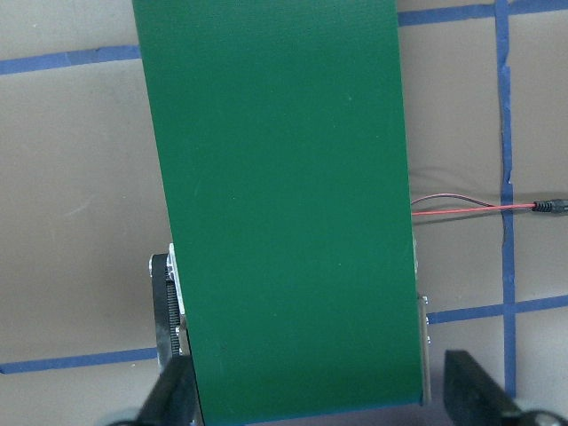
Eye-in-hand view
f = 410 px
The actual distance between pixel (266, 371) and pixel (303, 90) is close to 18 centimeters.
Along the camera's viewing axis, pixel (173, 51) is 24 centimeters out.
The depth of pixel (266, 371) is 28 centimeters.
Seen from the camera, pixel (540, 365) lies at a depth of 36 centimeters.
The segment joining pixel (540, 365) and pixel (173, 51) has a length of 38 centimeters.
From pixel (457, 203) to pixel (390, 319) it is 12 centimeters.
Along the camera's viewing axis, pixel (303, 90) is 24 centimeters out.
